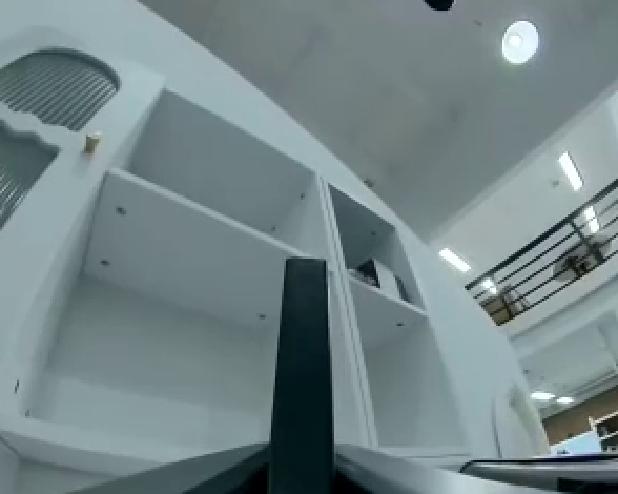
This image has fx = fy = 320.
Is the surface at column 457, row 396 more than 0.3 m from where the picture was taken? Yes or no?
Yes.
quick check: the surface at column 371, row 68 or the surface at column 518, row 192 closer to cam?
The surface at column 371, row 68 is closest.
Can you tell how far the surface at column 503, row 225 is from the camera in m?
Somewhere near 4.60 m.
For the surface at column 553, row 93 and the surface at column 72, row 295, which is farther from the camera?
It would be the surface at column 553, row 93.
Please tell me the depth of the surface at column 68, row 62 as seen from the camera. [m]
Estimated at 0.44 m.
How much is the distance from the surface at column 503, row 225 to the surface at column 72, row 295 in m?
About 5.40 m, straight-line.
